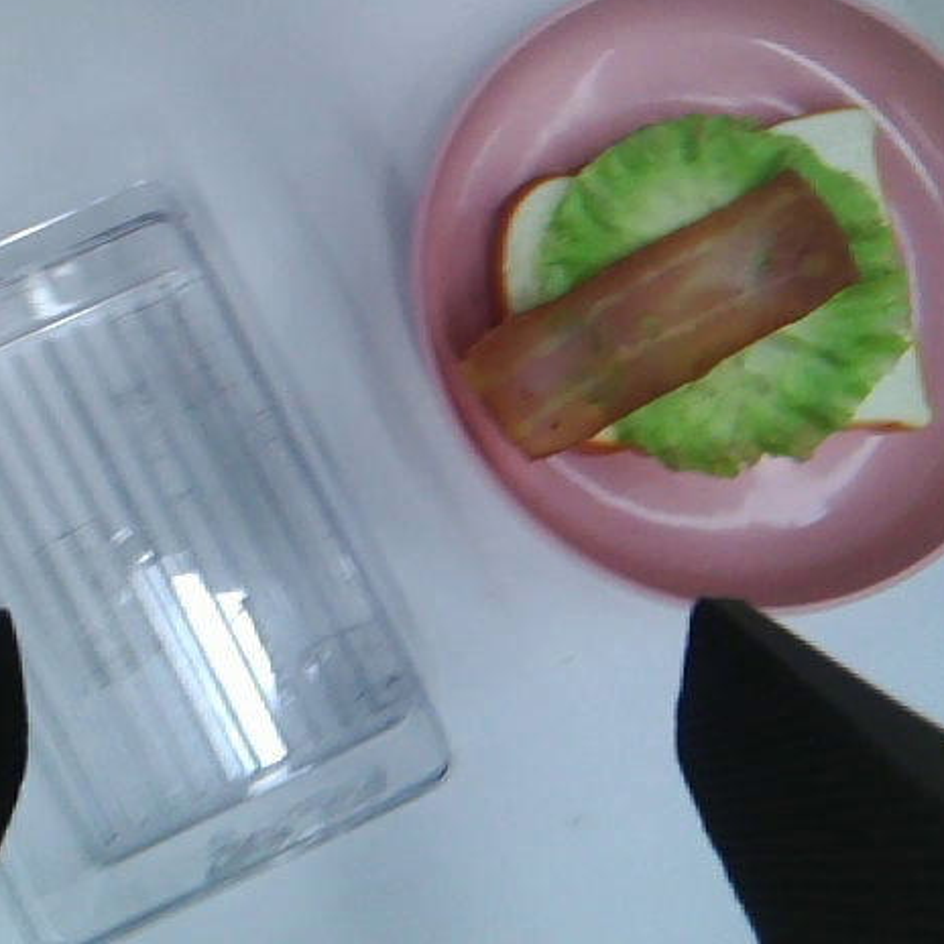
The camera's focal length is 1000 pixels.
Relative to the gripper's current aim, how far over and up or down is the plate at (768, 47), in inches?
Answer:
right 5.6 inches / up 2.6 inches
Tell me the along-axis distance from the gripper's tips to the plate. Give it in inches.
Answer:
10.1 inches
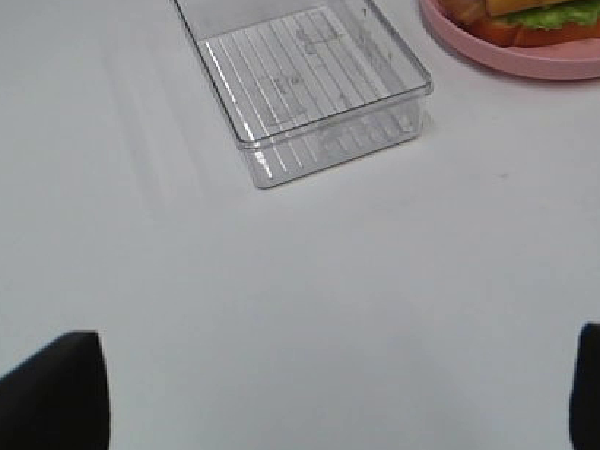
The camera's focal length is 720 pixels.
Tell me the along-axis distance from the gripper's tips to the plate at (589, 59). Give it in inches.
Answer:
15.6 inches
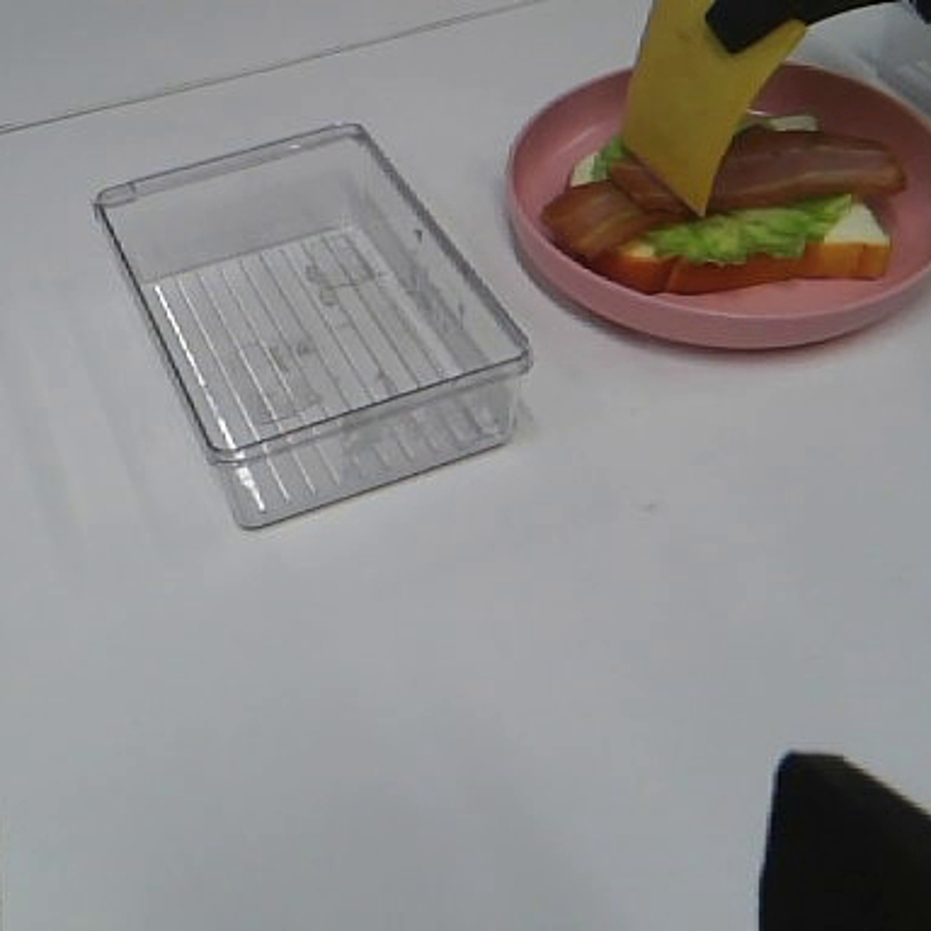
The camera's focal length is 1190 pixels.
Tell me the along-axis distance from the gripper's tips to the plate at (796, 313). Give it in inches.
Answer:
15.6 inches
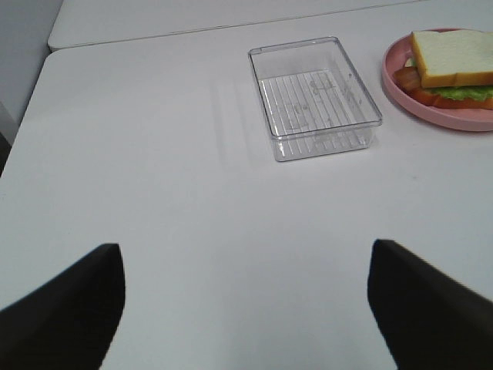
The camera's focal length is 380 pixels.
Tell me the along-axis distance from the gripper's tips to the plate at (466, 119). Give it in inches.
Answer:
13.7 inches
